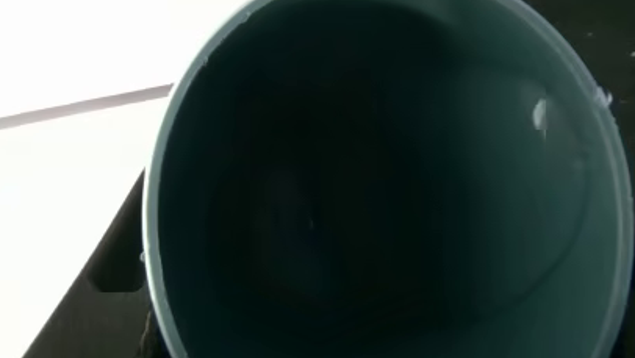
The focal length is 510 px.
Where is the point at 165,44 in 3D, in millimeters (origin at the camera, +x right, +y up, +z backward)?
(-86, 76, -281)

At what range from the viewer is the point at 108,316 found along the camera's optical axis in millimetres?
76

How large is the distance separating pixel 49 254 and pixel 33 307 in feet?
0.271

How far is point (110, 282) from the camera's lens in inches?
3.23

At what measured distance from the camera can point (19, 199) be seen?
1.102 ft

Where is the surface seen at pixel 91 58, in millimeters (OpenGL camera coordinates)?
(-124, 66, -272)

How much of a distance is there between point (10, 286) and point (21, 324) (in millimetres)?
67

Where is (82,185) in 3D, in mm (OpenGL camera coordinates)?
(-163, -4, -347)

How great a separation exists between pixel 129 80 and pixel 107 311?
242mm

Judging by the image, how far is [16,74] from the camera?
26.3 cm

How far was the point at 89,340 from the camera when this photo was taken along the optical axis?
7.3 centimetres

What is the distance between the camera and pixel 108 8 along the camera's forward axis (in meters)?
0.253

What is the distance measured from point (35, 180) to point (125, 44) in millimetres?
122

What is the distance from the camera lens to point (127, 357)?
0.235ft

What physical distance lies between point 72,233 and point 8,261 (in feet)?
0.178

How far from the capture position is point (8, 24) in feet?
0.802

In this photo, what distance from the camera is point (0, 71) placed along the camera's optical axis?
258mm

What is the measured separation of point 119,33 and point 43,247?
0.205 meters
